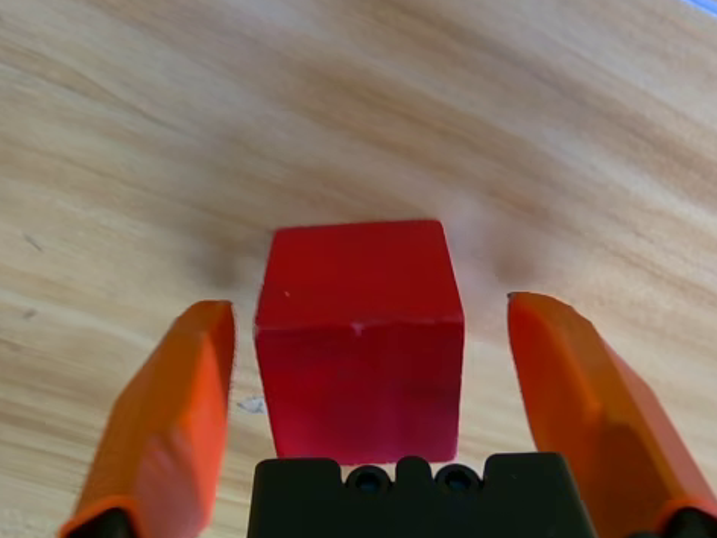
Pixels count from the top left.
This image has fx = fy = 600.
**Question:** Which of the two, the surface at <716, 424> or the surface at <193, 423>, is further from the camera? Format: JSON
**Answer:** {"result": "surface at <716, 424>"}

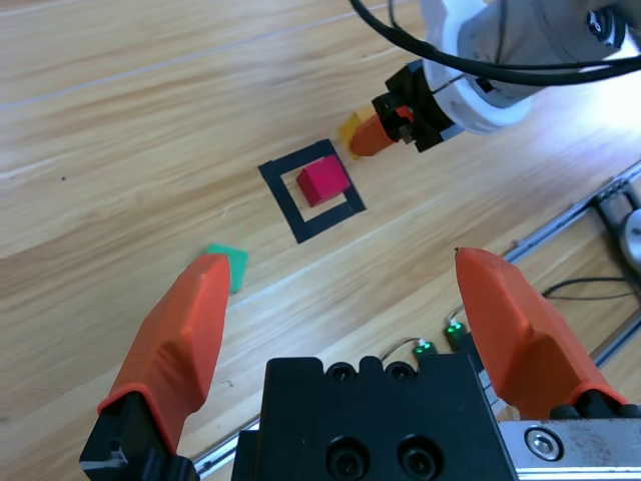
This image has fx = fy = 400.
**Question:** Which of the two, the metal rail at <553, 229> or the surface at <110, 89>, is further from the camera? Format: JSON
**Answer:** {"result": "metal rail at <553, 229>"}

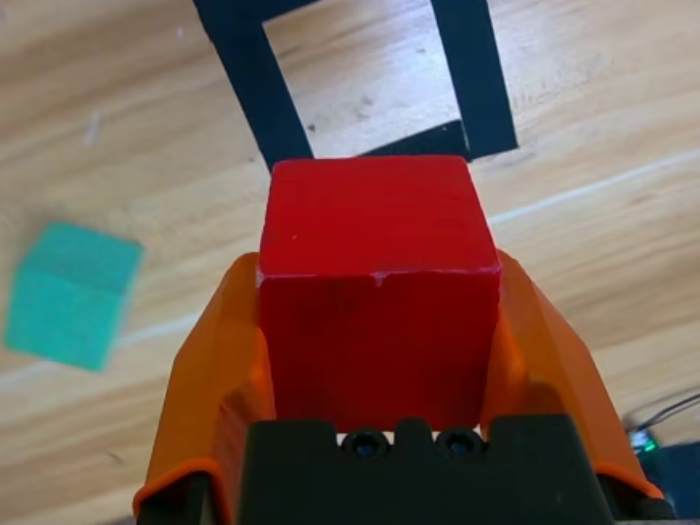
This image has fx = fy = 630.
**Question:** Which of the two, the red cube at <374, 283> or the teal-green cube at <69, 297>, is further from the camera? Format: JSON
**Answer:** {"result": "teal-green cube"}

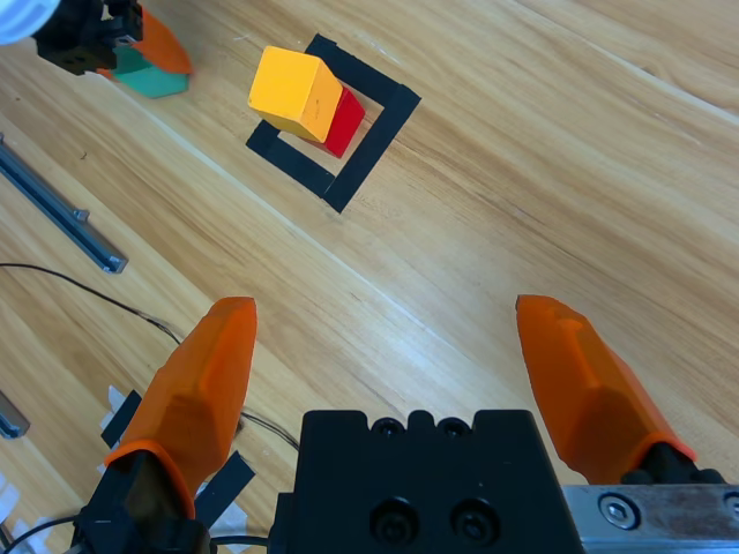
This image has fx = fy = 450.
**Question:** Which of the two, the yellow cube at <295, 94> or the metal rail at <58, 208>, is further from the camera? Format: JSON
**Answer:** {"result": "metal rail"}

